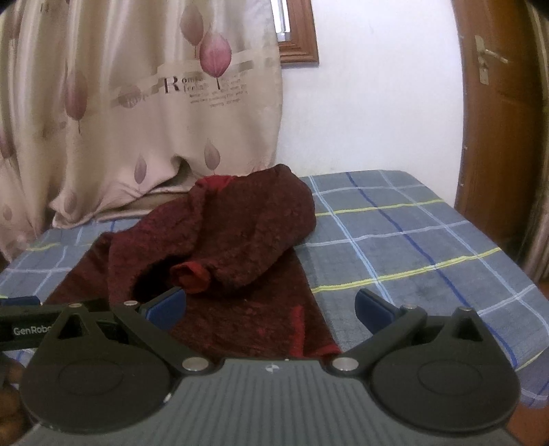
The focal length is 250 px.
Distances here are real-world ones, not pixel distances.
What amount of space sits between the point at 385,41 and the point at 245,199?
58.2cm

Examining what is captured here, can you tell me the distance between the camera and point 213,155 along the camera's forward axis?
654 mm

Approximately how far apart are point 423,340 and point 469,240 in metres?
0.42

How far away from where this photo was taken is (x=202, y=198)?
17.82 inches

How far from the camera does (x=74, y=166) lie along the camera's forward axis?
512mm

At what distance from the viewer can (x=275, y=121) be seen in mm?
602

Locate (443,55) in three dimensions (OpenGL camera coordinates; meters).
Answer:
(0.519, 0.521, -0.497)

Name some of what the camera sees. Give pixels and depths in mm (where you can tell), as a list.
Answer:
- blue checked tablecloth (412, 247): 369 mm
- brown door (494, 113)
- dark red knitted garment (223, 240): 389 mm
- beige curtain (137, 113): 589 mm
- sleeve cuff (190, 276): 273 mm

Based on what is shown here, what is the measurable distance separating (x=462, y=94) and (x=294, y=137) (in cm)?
57.9

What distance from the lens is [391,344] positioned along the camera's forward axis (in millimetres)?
63

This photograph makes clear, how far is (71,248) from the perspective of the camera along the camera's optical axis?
471 millimetres

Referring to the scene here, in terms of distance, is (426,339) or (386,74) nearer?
(426,339)

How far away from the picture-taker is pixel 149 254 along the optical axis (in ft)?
1.19

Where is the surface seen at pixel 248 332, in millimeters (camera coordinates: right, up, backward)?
(-20, -99, -230)

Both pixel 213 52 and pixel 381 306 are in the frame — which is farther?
pixel 213 52

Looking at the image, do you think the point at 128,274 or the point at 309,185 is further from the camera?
the point at 309,185

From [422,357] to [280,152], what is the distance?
2.151ft

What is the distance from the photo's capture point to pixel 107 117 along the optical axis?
570mm
